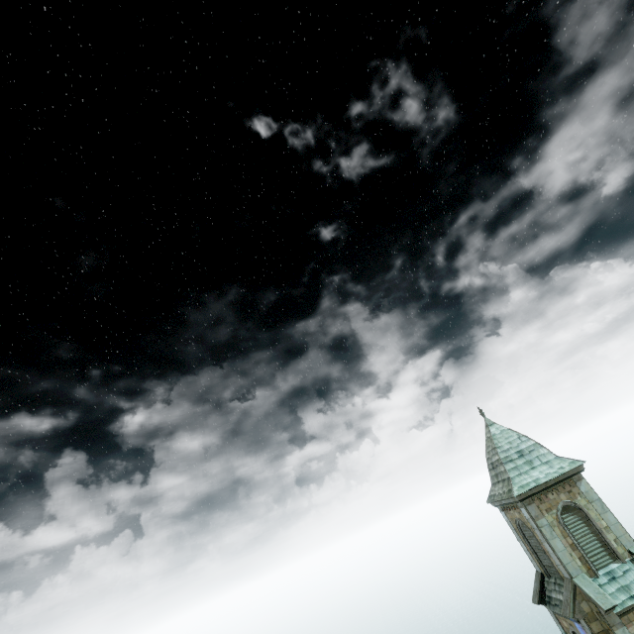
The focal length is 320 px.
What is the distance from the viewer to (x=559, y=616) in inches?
837

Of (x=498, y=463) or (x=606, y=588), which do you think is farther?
(x=498, y=463)

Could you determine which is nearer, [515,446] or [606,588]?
[606,588]

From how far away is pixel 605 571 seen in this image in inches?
767

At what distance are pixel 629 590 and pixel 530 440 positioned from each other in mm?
9053

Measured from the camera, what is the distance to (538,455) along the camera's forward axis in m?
23.9

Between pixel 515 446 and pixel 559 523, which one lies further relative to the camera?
pixel 515 446

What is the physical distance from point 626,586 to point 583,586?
2.26 metres

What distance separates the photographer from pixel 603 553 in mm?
20016

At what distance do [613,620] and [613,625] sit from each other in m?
0.23

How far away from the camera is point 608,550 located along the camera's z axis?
20.1m

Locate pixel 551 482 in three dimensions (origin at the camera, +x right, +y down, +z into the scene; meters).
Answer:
(16.36, 11.59, 22.14)

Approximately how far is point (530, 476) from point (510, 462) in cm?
148

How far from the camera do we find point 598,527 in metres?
20.6

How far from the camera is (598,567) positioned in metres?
19.7

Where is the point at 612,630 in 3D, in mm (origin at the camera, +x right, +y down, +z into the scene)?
(16353, 17340, 17531)

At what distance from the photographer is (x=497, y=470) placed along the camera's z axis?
82.3 ft

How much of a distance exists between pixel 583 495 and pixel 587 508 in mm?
761

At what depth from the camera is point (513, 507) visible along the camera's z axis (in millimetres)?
23281

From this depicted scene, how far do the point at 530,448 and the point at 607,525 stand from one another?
5.70 meters

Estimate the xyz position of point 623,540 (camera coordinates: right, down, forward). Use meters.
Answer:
(19.51, 14.21, 20.17)
